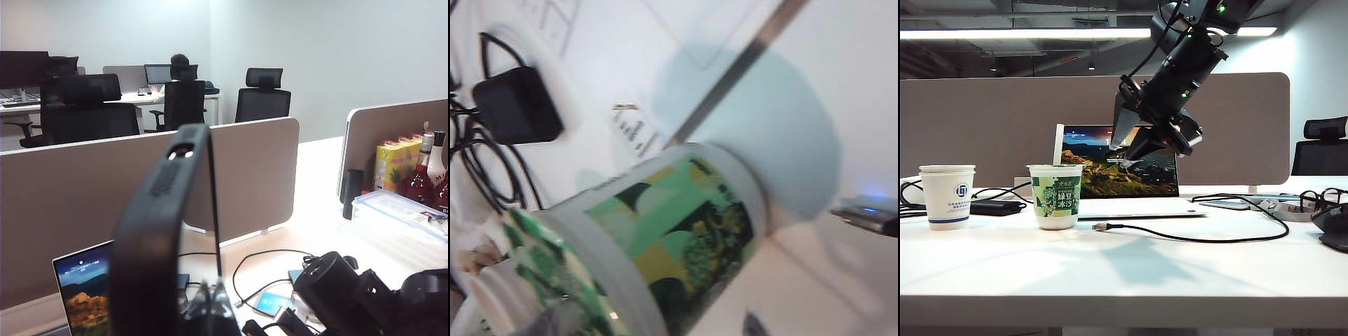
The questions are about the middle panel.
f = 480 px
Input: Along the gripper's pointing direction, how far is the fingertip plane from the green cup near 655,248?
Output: Around 6.4 cm to go.
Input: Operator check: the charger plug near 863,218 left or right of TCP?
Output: Right, that's it.
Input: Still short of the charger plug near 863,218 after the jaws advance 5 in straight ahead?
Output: nope
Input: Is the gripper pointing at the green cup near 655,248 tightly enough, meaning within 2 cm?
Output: nope
